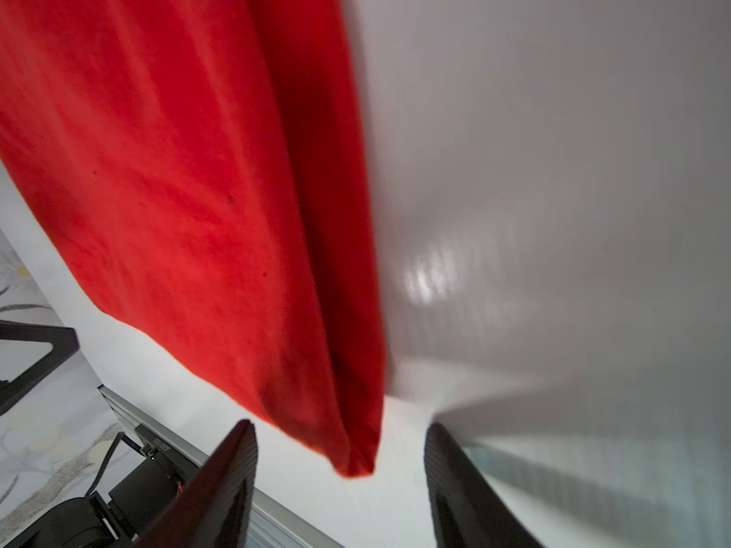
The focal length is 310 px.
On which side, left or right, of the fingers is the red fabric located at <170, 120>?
left

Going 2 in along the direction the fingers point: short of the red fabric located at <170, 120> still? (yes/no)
no

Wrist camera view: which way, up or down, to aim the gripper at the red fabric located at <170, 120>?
up

